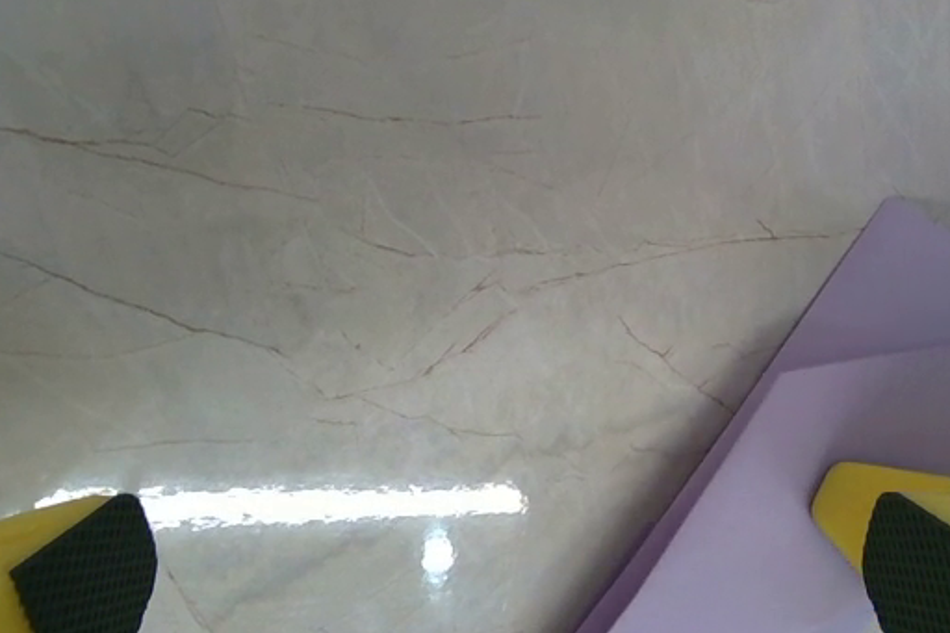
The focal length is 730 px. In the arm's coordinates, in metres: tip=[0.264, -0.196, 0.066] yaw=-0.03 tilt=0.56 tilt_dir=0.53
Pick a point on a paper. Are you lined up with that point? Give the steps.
Paper: pixel (928, 361)
Where the gripper would land: (378, 407)
Gap right in the picture ≈ 0.149 m
Gap up in the picture ≈ -0.012 m (measured parallel to the ground, though from here the point appears above the landing spot)
Picture right, in the arm's axes = (cos(yaw), sin(yaw)) = (cos(-0.03), sin(-0.03)) = (1.000, -0.030)
Picture up, in the arm's axes = (-sin(yaw), cos(yaw)) = (0.030, 1.000)
Move = gap right * picture right + gap up * picture up = 0.149 * (1.000, -0.030) + (-0.012) * (0.030, 1.000) = (0.149, -0.016) m
Goal = tip + move = (0.264, -0.196) + (0.149, -0.016) = (0.413, -0.212) m
Length of the move = sqrt(0.149^2 + (-0.016)^2) = 0.150 m
Lined up (within 0.02 m)? 0.150 >= 0.02, so no
